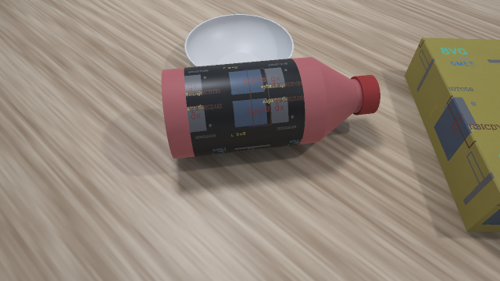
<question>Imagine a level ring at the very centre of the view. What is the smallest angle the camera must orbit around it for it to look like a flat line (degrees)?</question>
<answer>50°</answer>
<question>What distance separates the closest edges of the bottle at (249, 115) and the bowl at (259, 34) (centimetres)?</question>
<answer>0.4 cm</answer>
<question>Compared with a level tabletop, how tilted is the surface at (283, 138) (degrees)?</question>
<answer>84°</answer>
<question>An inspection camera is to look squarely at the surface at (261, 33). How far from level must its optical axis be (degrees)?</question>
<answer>44°</answer>
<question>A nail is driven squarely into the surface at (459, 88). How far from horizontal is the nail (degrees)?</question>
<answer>90°</answer>
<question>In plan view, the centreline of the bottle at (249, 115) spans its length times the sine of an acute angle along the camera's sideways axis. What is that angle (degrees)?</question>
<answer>80°</answer>
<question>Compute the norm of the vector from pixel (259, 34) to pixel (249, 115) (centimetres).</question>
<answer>15.4 cm</answer>
